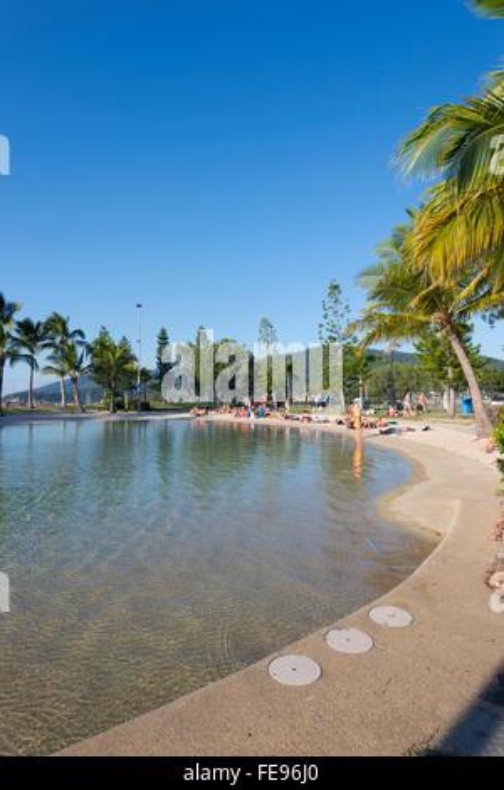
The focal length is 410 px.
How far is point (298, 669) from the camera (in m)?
2.65
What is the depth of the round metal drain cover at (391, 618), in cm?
335.5
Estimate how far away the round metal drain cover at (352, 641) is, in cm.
299.2
